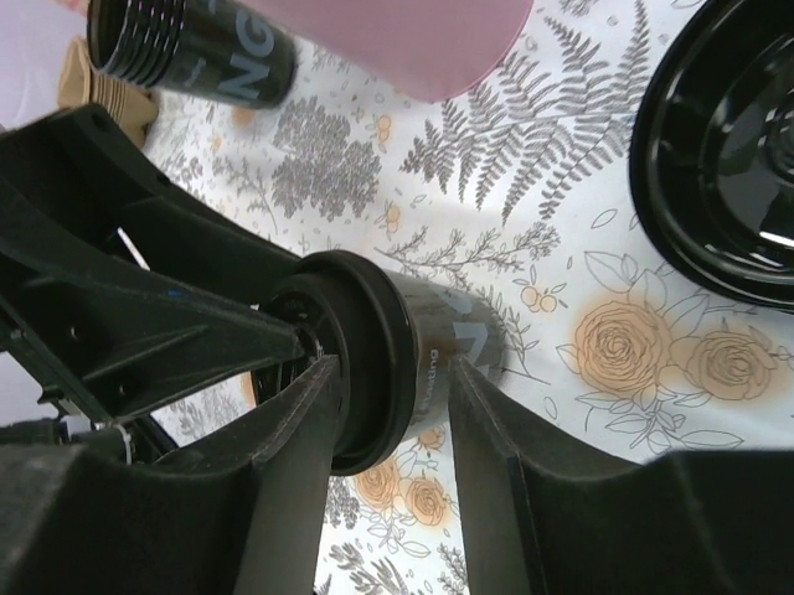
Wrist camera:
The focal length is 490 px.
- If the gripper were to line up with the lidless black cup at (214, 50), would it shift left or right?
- Left.
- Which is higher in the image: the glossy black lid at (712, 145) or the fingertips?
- In the image, the glossy black lid at (712, 145) appears higher than the fingertips.
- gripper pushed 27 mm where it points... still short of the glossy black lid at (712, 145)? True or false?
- True.
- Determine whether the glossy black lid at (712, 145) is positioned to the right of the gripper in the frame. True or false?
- True.
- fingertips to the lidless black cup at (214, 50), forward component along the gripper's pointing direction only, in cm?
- It's 25.0 cm.
